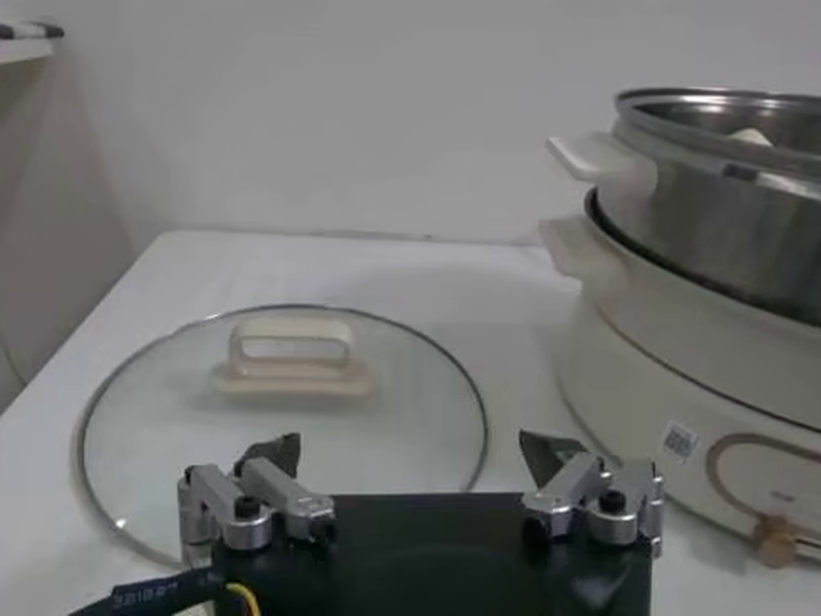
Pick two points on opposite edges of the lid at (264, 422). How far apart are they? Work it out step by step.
True size ≈ 28.3 cm
Edge pixels: (78, 470), (465, 371)
Size in the image = sqrt((465 - 78)^2 + (470 - 371)^2) = 399 px
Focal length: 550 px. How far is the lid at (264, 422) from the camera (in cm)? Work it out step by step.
Distance from the camera = focal length * true size / size in the image = 550 * 28.3 / 399 = 39.0 cm
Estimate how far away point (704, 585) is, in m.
0.30
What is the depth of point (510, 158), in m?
0.66
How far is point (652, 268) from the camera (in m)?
0.31
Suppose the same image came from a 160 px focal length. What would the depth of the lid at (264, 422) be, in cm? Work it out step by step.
Distance from the camera = focal length * true size / size in the image = 160 * 28.3 / 399 = 11.3 cm
